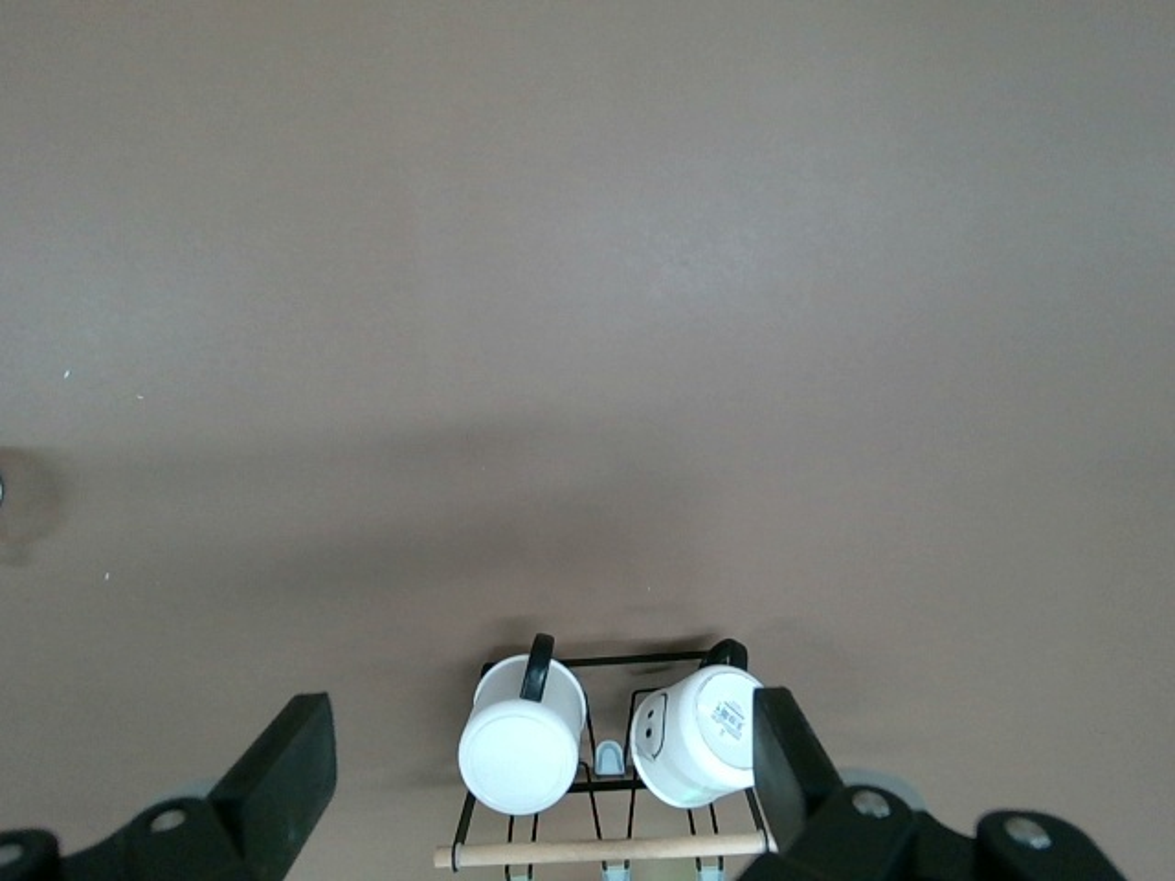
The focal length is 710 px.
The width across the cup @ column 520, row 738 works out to 0.077 m.
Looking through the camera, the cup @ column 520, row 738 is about 0.479 m away.
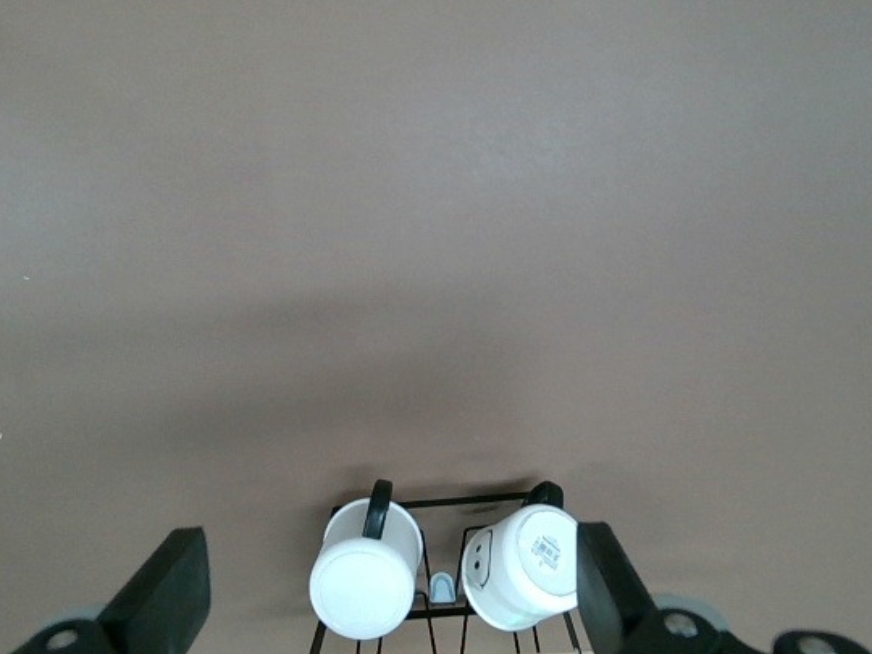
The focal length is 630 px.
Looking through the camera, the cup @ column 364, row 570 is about 0.479 m away.
